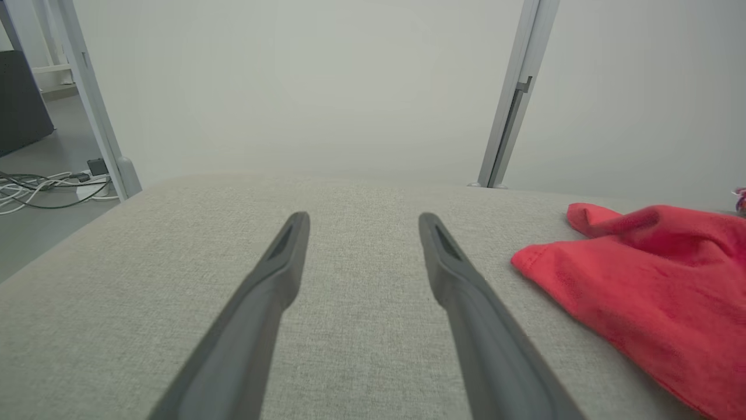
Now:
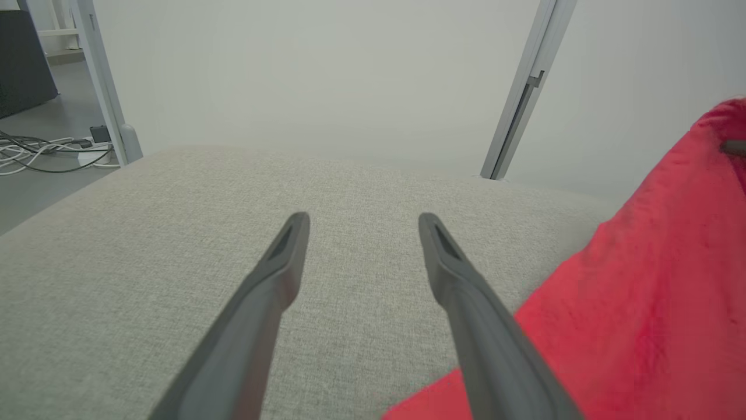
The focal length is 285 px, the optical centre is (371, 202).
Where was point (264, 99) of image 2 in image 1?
[258, 123]
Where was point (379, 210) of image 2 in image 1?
[378, 230]
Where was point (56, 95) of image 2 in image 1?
[52, 131]
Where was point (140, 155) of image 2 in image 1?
[138, 187]
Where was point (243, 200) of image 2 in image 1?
[242, 230]
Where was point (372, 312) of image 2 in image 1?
[379, 339]
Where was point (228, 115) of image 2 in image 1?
[224, 141]
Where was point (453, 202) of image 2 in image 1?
[452, 215]
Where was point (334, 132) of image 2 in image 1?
[330, 150]
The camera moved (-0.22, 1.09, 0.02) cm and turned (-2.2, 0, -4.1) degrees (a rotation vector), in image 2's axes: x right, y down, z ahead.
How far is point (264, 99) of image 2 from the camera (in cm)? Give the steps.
Match in image 1: (258, 123)
Lens distortion: small
Corrected for the turn = (258, 123) rotated by (2.2, 0, 4.1) degrees = (263, 103)
Disparity in y = 103 - 99 = 4 px, too small to triangulate
Depth by eye ≈ 69.3 cm
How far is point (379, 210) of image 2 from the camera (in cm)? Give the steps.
Match in image 1: (378, 230)
Lens distortion: small
Corrected for the turn = (378, 230) rotated by (2.2, 0, 4.1) degrees = (376, 219)
Disparity in y = 219 - 210 = 9 px, too small to triangulate
Depth by eye ≈ 31.5 cm
